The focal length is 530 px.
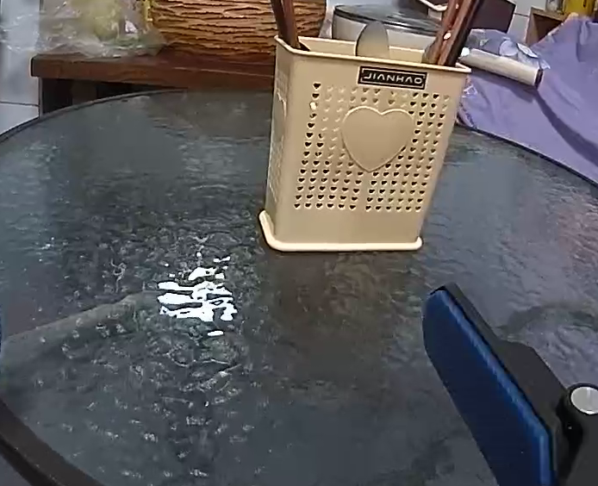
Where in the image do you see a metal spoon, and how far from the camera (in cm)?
(375, 40), 35.2 cm

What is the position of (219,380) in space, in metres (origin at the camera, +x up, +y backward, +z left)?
(-0.078, -0.288, 0.042)

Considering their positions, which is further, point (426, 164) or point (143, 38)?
point (143, 38)

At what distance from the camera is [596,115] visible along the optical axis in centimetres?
92.6

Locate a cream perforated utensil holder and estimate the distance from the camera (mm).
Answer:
(362, 147), 381 mm

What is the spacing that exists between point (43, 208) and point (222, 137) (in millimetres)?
269

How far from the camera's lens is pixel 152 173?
19.99 inches

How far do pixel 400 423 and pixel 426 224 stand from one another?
25.6 centimetres

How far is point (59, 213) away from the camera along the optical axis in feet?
1.340

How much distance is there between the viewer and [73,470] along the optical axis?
21.1cm

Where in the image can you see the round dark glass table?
(129, 216)

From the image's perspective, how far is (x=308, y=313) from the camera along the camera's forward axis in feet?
1.166

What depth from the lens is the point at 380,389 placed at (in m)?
0.302

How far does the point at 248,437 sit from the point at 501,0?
1236mm

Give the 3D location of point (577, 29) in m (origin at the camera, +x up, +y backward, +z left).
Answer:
(0.502, -1.158, -0.748)

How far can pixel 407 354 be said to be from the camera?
33.1 centimetres

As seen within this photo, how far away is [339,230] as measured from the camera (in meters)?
0.420

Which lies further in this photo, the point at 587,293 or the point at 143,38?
the point at 143,38

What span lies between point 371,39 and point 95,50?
0.758m
